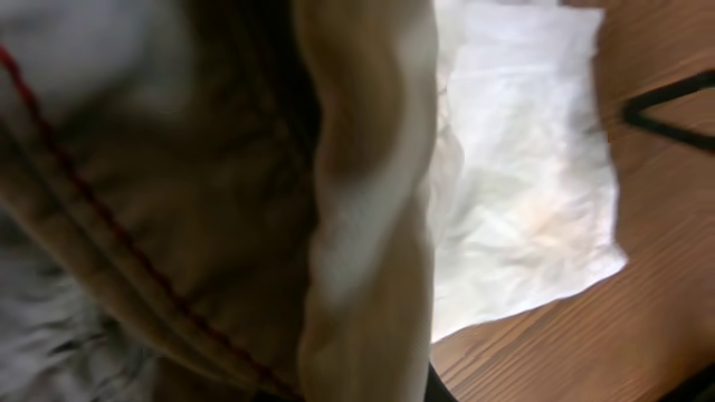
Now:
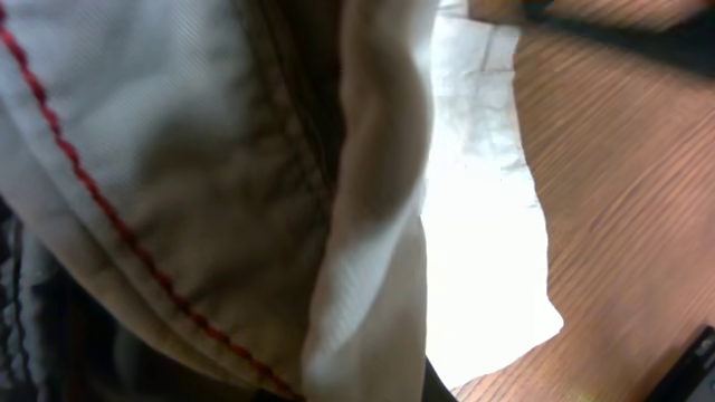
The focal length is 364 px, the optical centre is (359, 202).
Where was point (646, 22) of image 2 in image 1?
out of view
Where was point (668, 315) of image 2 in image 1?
out of view
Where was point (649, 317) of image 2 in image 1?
out of view
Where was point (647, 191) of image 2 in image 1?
out of view
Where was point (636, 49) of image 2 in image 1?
moved
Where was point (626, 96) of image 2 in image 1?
out of view
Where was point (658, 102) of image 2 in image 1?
out of view
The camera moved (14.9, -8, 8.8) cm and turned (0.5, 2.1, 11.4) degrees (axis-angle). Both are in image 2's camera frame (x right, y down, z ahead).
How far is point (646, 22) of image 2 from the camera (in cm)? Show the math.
Match in image 1: out of view, so can't triangulate
Depth by eye: about 11.8 cm
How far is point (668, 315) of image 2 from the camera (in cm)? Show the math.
Match in image 1: out of view, so can't triangulate
Depth by eye: about 37.3 cm
